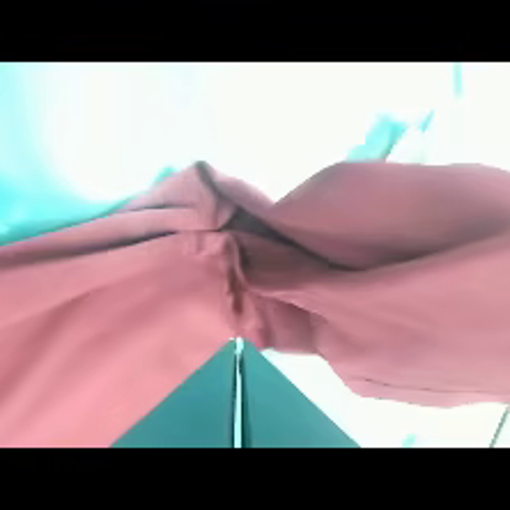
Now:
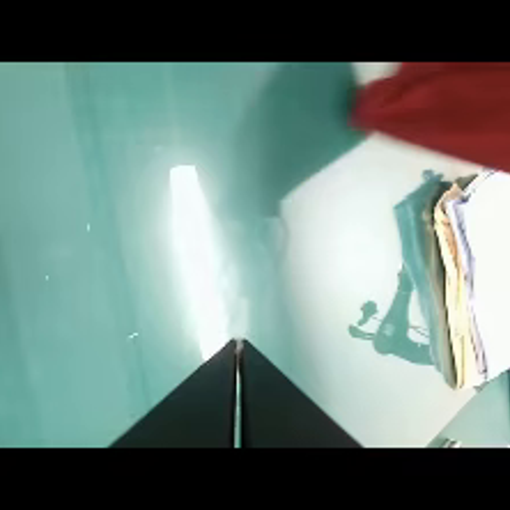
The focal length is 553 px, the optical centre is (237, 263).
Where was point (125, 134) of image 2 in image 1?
out of view
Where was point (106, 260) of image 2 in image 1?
out of view
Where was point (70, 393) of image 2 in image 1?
out of view
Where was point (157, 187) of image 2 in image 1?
out of view
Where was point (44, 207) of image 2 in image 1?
out of view
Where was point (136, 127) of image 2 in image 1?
out of view
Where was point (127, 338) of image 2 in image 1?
out of view
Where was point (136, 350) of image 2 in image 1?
out of view
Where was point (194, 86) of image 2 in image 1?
out of view
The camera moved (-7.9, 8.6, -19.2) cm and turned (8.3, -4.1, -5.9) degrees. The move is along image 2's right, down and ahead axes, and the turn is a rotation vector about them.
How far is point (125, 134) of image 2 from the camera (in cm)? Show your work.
Same point in image 1: out of view, so can't triangulate
Depth by eye ≈ 44.7 cm
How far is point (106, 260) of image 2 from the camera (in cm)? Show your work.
Same point in image 1: out of view, so can't triangulate
Depth by eye ≈ 43.8 cm
